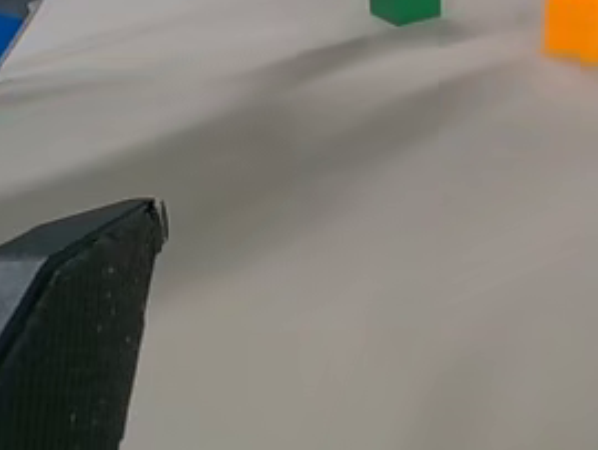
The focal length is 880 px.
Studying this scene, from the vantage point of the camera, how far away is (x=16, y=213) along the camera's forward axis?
351 millimetres

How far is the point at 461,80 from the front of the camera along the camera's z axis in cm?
41.9

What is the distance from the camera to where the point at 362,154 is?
0.362m

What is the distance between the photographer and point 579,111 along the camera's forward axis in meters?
0.377

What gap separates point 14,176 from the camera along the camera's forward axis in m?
0.375

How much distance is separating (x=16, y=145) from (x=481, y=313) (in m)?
0.232

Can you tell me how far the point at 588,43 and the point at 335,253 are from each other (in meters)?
0.203

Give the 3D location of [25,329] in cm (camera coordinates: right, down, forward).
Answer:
(-2.1, 0.8, 7.3)

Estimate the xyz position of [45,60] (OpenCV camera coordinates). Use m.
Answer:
(-0.137, -0.091, 0.496)

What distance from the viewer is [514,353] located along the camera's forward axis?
0.245 metres

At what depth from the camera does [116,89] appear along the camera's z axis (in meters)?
0.444

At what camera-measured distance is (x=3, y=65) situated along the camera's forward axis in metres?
0.492

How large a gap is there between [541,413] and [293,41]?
0.309 meters

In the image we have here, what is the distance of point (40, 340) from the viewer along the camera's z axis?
0.075 m

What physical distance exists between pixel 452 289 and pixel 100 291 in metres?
0.199

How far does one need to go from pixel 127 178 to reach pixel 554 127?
17.9 cm

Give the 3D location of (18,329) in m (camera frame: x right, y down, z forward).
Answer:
(-0.021, 0.008, 0.072)
